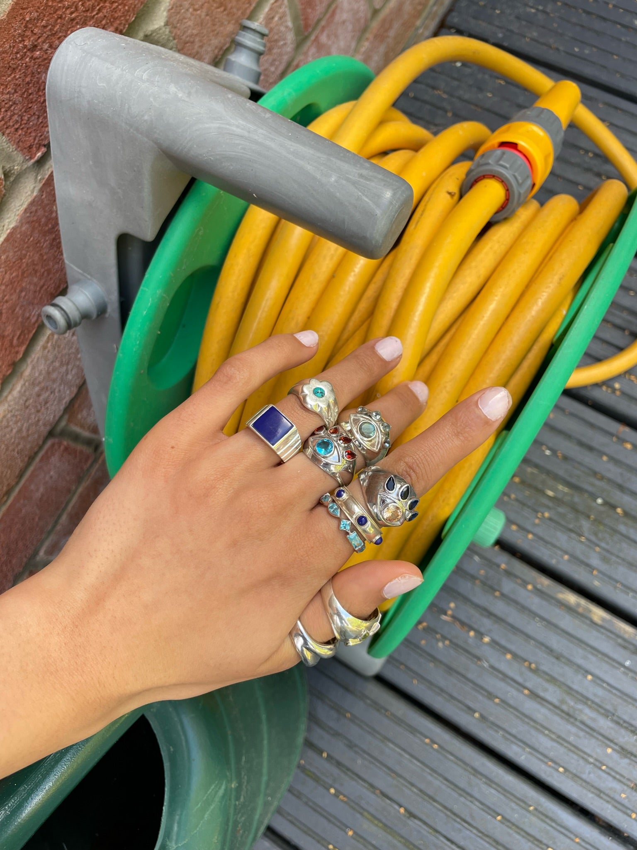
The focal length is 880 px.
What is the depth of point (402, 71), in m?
0.423
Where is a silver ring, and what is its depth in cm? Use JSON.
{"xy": [347, 619], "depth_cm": 35.6}
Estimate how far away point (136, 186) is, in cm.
35.2
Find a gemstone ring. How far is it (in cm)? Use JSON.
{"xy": [352, 518], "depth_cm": 35.7}
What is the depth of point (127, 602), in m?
0.340
